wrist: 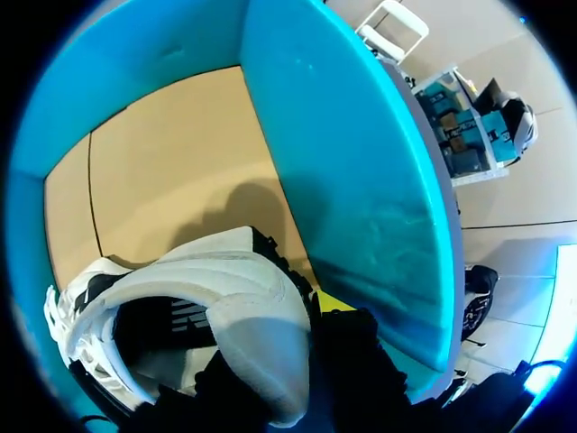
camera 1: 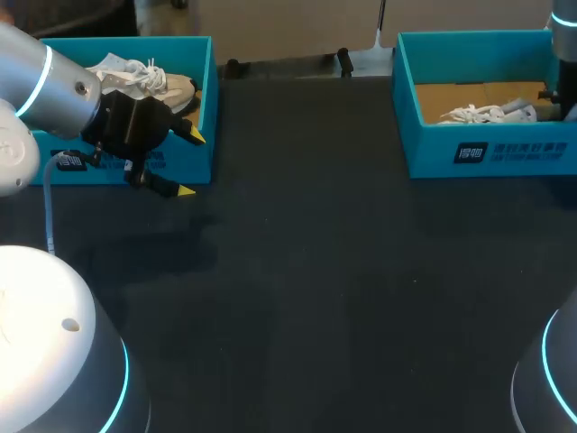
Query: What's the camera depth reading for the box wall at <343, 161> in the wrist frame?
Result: I'd say 81 millimetres.
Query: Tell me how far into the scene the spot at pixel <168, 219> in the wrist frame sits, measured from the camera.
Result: Roughly 139 millimetres.
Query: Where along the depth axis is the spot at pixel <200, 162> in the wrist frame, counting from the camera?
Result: Estimated at 149 millimetres.
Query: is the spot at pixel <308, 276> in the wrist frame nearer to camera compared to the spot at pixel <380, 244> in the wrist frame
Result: Nope
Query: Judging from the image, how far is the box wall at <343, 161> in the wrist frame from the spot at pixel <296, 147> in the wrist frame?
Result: About 47 millimetres, straight-line.
